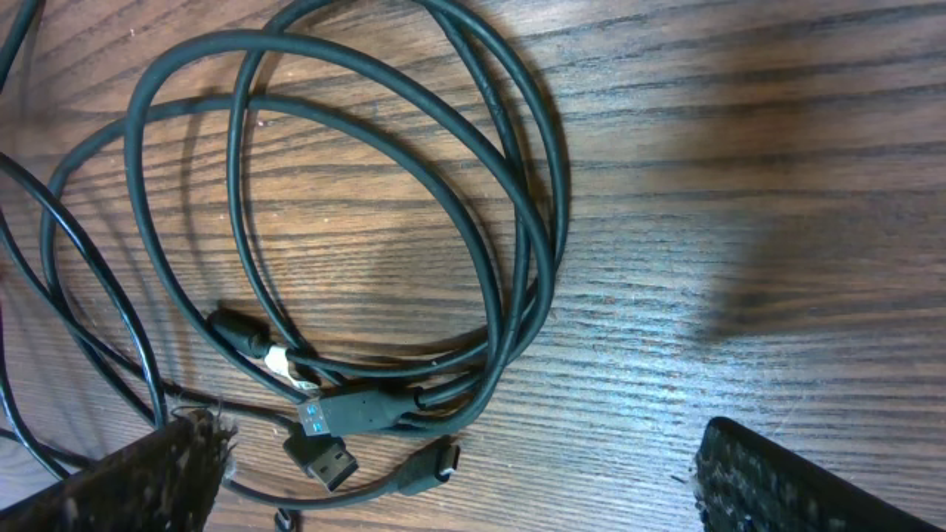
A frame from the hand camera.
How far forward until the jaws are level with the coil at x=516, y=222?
Looks like 3.5 centimetres.
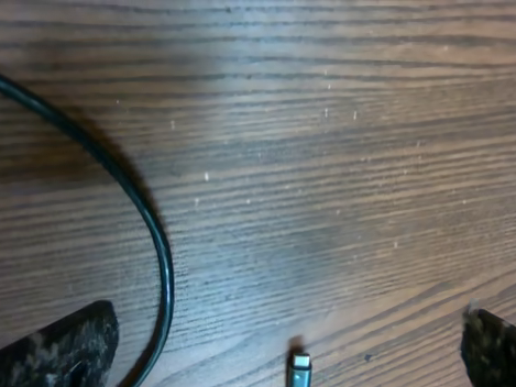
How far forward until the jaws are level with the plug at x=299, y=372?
Looks like 5.0 centimetres.
